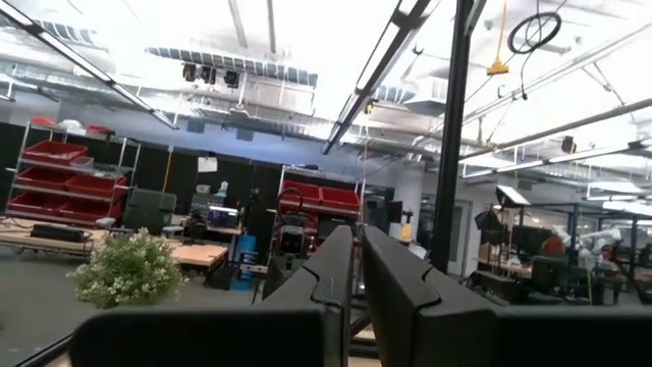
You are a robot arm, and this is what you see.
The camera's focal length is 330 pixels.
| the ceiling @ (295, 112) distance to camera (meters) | 4.7 |
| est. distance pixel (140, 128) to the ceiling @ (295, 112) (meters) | 2.5 |
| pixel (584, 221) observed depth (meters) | 5.1 |
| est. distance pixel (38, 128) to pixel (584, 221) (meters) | 8.1 |
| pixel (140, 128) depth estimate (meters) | 5.1 |
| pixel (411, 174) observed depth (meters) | 5.3 |
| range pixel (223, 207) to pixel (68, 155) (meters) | 2.2 |
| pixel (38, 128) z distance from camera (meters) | 4.5 |
